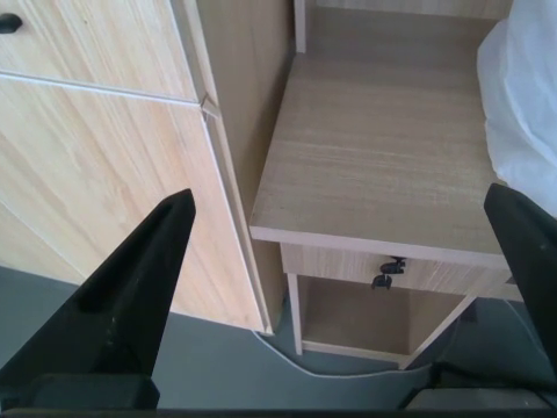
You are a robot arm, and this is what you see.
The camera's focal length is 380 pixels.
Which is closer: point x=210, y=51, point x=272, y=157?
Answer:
point x=210, y=51
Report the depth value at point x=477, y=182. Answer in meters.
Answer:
0.433 metres
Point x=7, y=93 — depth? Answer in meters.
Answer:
0.434 metres
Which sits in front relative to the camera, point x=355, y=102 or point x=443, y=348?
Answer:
point x=355, y=102
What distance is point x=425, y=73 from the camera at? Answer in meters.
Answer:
0.551 metres
